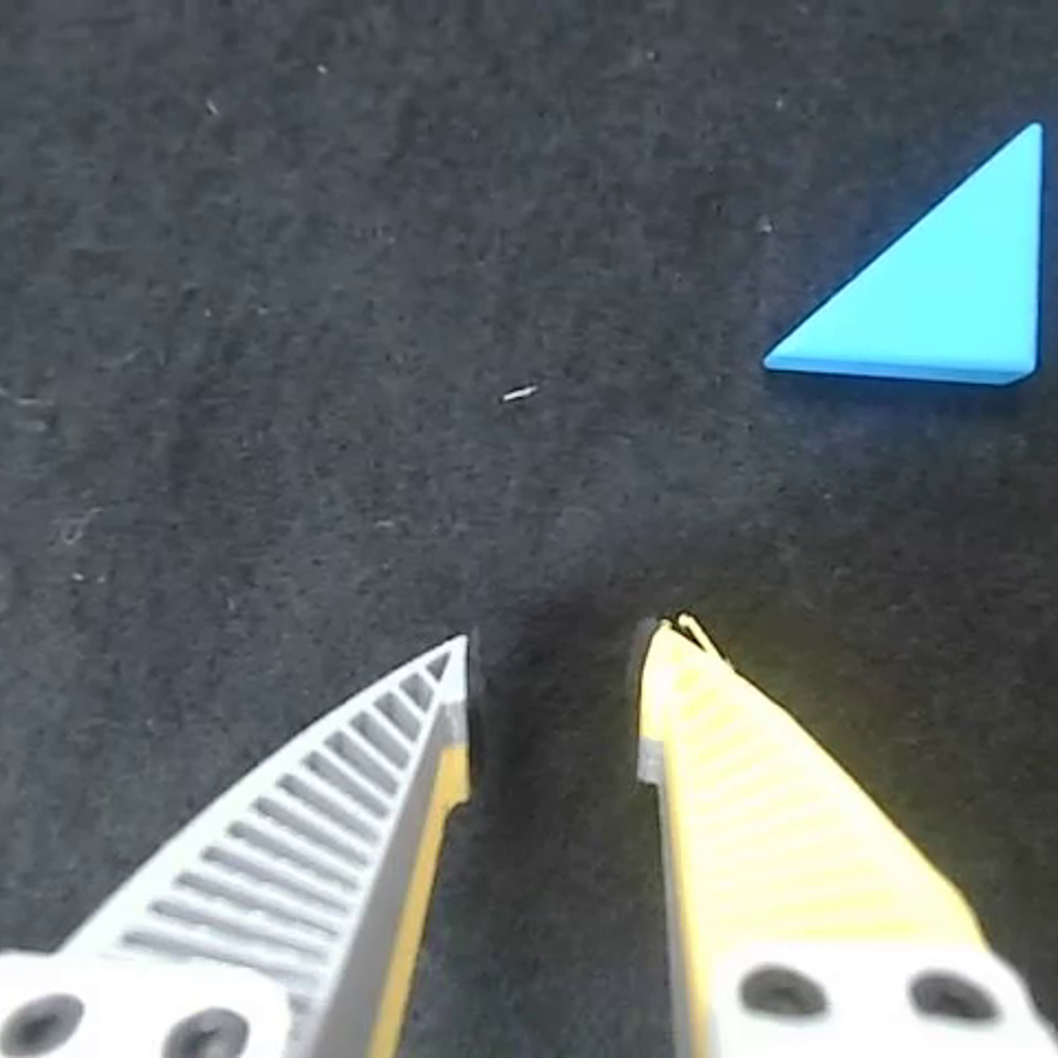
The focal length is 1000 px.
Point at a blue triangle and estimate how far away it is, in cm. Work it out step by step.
Location: (933, 274)
Opposite edges: (897, 239), (1021, 380)
Apparent size = √((1021 − 897)² + (380 − 239)²) = 188 px
Actual size ≈ 2.4 cm
Depth = focal length × actual size ÷ apparent size = 1000 × 2.4 ÷ 188 = 12.8 cm
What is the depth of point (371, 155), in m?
0.14
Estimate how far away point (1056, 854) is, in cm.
13.8
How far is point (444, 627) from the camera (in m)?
0.14
